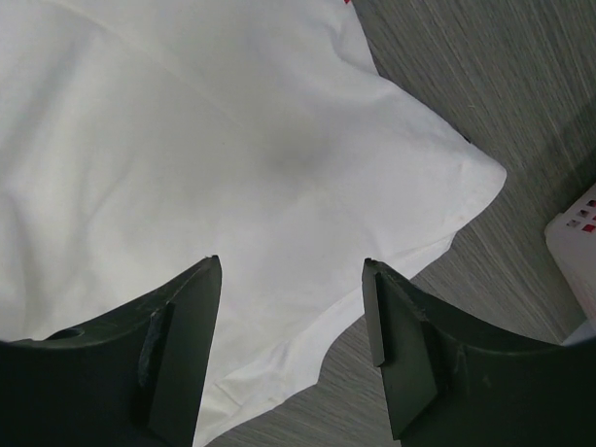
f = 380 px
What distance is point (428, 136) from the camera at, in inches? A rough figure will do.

8in

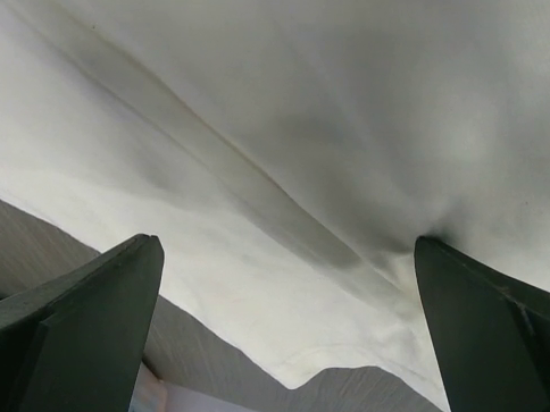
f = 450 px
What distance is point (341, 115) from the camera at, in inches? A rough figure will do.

4in

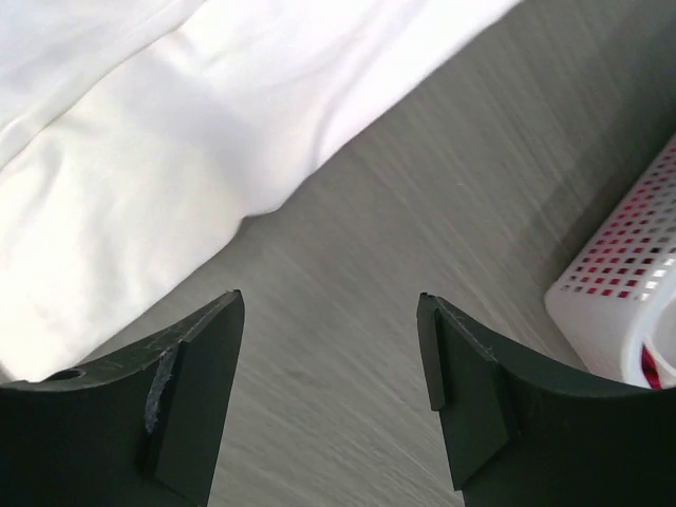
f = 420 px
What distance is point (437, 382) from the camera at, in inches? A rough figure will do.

5in

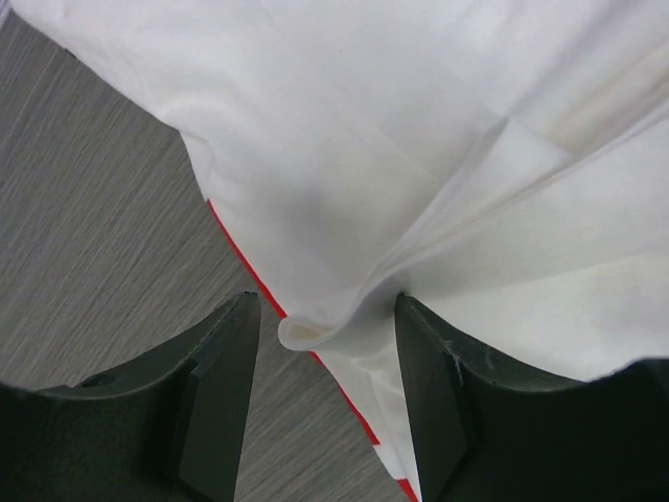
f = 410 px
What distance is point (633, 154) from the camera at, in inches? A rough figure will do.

6in

